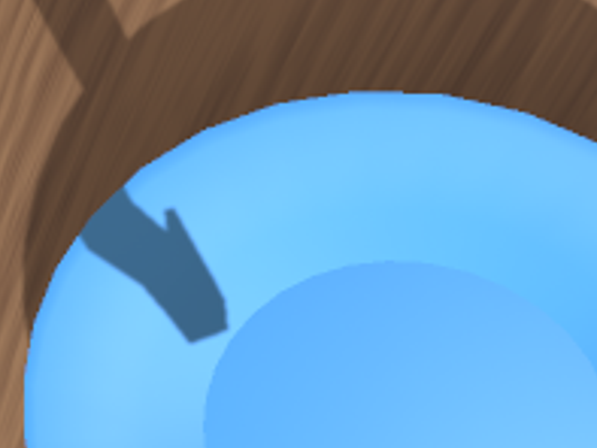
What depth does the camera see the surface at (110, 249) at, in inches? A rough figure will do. It's 6 inches away.
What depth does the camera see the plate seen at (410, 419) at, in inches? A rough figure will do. It's 7 inches away.
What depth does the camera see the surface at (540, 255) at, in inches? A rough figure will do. It's 6 inches away.
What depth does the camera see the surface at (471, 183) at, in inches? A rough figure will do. It's 6 inches away.
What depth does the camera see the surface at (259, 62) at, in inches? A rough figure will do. It's 6 inches away.
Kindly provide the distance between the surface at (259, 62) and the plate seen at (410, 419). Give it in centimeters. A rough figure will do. Estimated: 8 centimeters.
